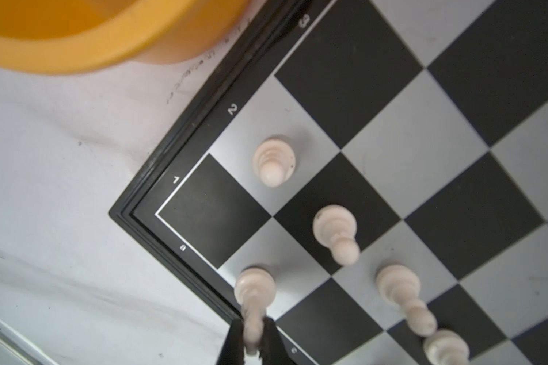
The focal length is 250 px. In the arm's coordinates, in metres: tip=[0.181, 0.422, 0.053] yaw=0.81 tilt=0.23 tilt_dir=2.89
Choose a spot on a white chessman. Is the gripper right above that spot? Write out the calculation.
White chessman: at (255, 288)
Going straight down, the gripper lands at: (248, 331)
Gap right in the image ~ 0.002 m
Gap up in the image ~ 0.010 m
Image right, in the arm's axes = (cos(yaw), sin(yaw)) = (cos(0.81), sin(0.81)) = (0.689, 0.724)
Image up, in the arm's axes = (-sin(yaw), cos(yaw)) = (-0.724, 0.689)
Move = gap right * image right + gap up * image up = 0.002 * (0.689, 0.724) + 0.010 * (-0.724, 0.689) = (-0.006, 0.008) m
New position = tip + move = (0.181, 0.422) + (-0.006, 0.008) = (0.175, 0.430) m
Distance to move = sqrt((-0.006)**2 + 0.008**2) = 0.010 m
Lined up (within 0.02 m)? 0.010 < 0.02, so yes
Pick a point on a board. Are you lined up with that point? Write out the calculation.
Board: at (471, 110)
Going straight down, the gripper lands at: (248, 331)
Gap right in the image ~ 0.075 m
Gap up in the image ~ 0.077 m
Image right, in the arm's axes = (cos(yaw), sin(yaw)) = (cos(0.81), sin(0.81)) = (0.689, 0.724)
Image up, in the arm's axes = (-sin(yaw), cos(yaw)) = (-0.724, 0.689)
Move = gap right * image right + gap up * image up = 0.075 * (0.689, 0.724) + 0.077 * (-0.724, 0.689) = (-0.004, 0.107) m
New position = tip + move = (0.181, 0.422) + (-0.004, 0.107) = (0.177, 0.529) m
Distance to move = sqrt((-0.004)**2 + 0.107**2) = 0.107 m
Lined up (within 0.02 m)? 0.107 >= 0.02, so no
